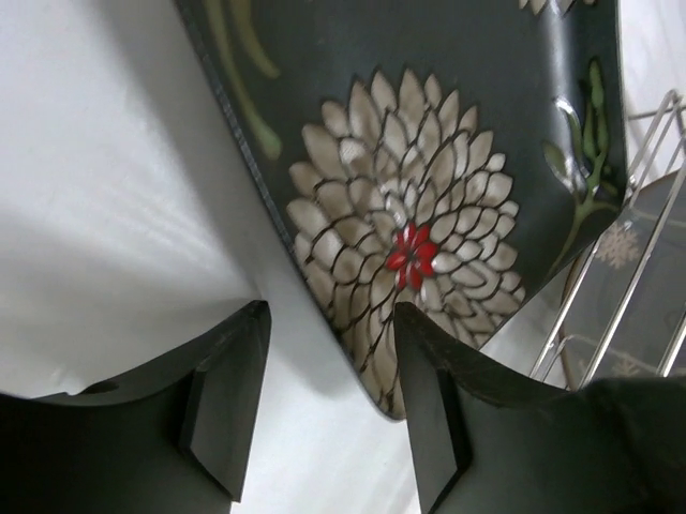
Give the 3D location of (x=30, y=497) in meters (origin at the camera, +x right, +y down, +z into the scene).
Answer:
(-0.033, 0.025, 0.044)

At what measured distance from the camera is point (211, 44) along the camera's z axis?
0.102 m

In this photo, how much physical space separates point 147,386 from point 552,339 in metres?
0.217

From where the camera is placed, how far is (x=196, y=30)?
3.85 inches

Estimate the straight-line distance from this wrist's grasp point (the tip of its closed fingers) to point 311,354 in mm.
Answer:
27

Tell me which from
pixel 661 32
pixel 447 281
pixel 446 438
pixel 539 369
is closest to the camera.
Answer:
pixel 446 438

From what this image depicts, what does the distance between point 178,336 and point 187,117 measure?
6.8 centimetres

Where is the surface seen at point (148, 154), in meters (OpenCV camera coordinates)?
(-0.056, -0.031, 0.118)

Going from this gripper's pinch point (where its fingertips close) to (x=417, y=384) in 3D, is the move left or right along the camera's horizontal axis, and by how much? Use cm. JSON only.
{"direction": "right", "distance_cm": 2.4}

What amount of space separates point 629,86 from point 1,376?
1.124 ft

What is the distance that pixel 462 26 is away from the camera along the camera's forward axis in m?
0.164

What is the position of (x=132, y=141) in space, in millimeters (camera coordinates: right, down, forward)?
(-59, -33, 115)

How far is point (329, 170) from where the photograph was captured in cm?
14.0

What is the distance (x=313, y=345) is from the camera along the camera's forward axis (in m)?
0.165

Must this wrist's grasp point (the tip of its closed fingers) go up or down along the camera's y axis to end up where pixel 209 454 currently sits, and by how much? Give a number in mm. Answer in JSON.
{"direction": "down", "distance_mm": 24}

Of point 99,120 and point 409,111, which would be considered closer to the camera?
point 99,120

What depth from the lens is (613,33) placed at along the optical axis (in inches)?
7.73

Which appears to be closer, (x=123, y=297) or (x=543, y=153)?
(x=123, y=297)

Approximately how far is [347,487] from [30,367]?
143 millimetres

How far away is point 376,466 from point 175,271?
0.140 metres

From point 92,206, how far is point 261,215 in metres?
0.049

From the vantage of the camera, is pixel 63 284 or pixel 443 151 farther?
pixel 443 151

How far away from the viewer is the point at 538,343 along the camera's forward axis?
0.833 ft

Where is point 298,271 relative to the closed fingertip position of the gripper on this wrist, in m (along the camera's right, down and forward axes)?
(-0.009, -0.014, -0.022)

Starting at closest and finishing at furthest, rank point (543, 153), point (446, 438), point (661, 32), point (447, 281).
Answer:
point (446, 438) < point (447, 281) < point (543, 153) < point (661, 32)

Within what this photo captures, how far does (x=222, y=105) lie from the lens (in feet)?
0.348

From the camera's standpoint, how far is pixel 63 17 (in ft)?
0.331
